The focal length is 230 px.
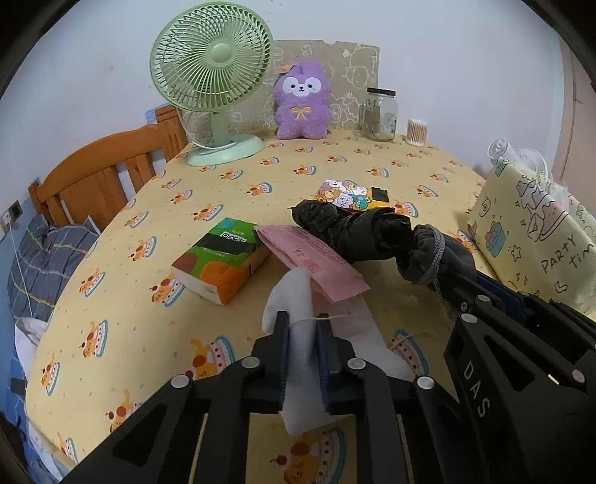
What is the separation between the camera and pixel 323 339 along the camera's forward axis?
9.1cm

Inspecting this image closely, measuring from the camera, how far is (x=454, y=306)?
0.104 metres

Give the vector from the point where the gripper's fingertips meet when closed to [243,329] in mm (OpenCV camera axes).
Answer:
(-38, 11, 14)

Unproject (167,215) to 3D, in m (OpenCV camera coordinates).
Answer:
(-0.173, -0.058, 0.259)

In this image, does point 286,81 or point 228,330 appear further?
point 286,81

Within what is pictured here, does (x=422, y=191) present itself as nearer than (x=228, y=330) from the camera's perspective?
No

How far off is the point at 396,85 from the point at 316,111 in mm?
290

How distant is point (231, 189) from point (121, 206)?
2.173 feet

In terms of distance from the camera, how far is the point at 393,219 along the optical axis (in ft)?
0.463

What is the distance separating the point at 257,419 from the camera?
100 millimetres

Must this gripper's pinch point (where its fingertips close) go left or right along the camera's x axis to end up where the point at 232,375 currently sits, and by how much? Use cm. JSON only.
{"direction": "left", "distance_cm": 2.2}

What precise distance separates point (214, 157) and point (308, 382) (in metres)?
0.428

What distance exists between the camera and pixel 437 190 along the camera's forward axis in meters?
0.292

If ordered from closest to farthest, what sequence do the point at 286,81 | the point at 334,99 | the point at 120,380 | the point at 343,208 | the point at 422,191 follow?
the point at 120,380
the point at 343,208
the point at 422,191
the point at 286,81
the point at 334,99

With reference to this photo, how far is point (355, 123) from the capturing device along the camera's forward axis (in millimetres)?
567

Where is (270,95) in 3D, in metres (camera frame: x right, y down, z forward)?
(-0.082, -0.447, 0.500)

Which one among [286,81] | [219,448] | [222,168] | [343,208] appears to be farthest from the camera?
[286,81]

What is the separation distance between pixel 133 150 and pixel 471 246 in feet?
2.736

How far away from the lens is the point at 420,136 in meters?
0.478

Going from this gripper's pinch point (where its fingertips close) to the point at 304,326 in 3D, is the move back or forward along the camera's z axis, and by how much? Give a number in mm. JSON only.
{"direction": "back", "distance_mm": 26}

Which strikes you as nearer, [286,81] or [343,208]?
[343,208]

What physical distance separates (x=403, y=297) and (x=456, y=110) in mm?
766

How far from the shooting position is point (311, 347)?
0.097 meters

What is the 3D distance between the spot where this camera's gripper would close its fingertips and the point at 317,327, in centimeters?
2.9

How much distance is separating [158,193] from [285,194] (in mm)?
221

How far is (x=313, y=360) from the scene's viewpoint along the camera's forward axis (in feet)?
0.304

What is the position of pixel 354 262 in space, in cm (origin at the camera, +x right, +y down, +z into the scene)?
(4.4, 0.2, 18.6)
